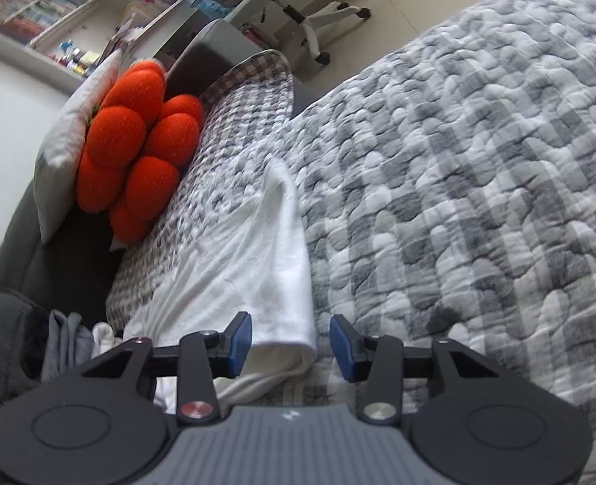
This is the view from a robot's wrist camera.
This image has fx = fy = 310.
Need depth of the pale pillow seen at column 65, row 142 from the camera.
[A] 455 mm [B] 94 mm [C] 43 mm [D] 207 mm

A

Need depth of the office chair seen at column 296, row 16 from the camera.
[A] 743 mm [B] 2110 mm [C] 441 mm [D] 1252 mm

D

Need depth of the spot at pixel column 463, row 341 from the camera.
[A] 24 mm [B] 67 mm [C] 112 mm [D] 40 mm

C

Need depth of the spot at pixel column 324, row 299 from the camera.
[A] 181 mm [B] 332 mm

A

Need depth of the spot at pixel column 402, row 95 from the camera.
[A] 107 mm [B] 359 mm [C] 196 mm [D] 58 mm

C

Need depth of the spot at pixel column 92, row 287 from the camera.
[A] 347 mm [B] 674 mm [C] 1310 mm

B

